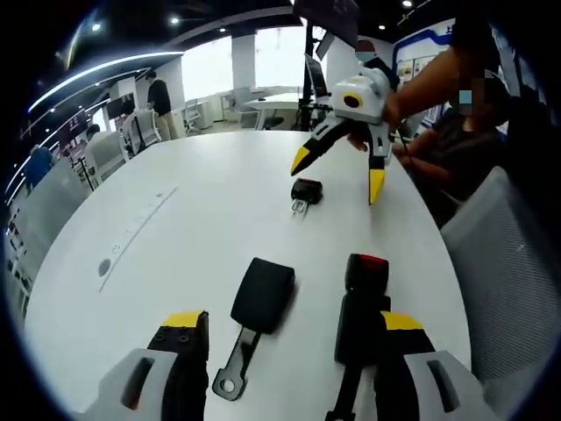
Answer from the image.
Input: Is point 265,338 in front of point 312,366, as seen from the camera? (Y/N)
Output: N
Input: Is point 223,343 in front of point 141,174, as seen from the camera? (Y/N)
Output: Y
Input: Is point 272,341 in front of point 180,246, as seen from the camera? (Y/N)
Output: Y
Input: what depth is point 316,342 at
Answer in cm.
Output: 16.1cm
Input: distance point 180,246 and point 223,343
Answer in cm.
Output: 16.5cm
